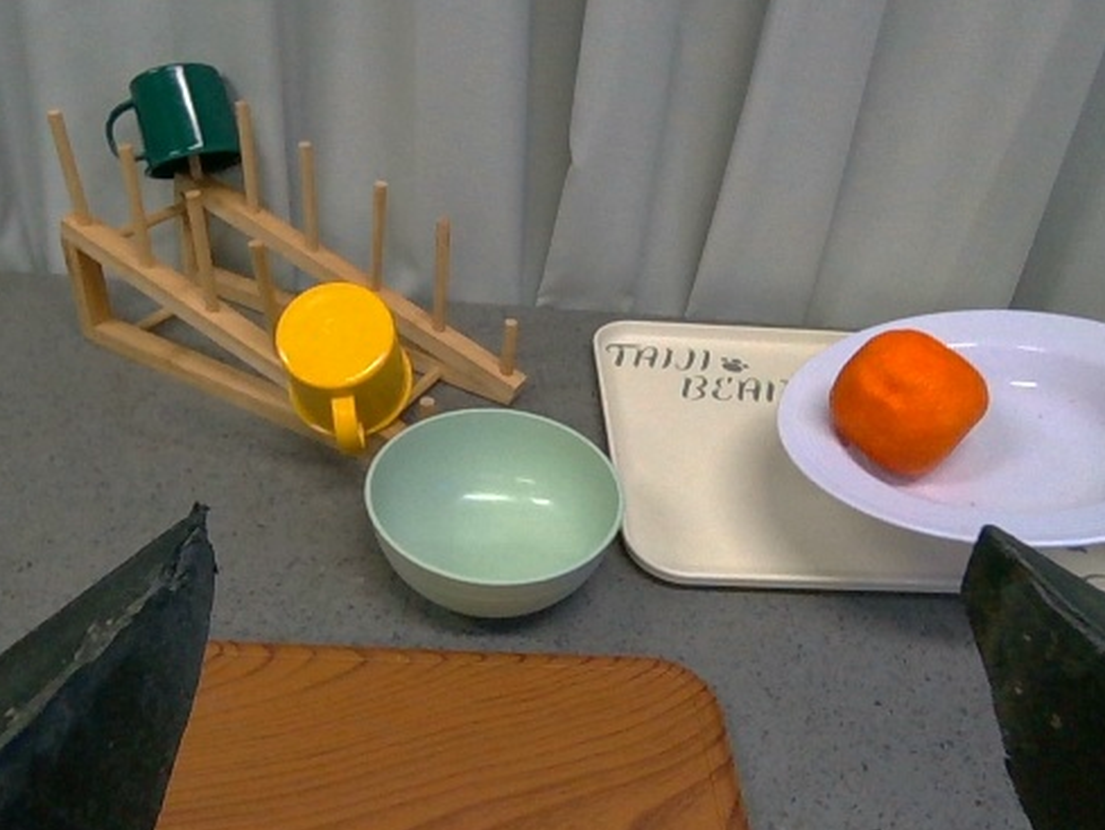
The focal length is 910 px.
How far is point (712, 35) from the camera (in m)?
0.642
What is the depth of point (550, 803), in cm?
38.0
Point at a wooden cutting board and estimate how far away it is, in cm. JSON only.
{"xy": [351, 779], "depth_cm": 38.4}
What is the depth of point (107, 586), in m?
0.084
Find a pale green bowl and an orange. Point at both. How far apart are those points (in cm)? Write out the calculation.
Pale green bowl: at (496, 507), depth ~ 53.0 cm
Orange: at (909, 396), depth ~ 49.0 cm
Gap in the image plane ~ 23.5 cm
Depth gap = 53.0 - 49.0 = 4.0 cm
Distance = sqrt(gap in the image plane**2 + depth gap**2) = sqrt(23.5**2 + 4.0**2) = 23.8 cm
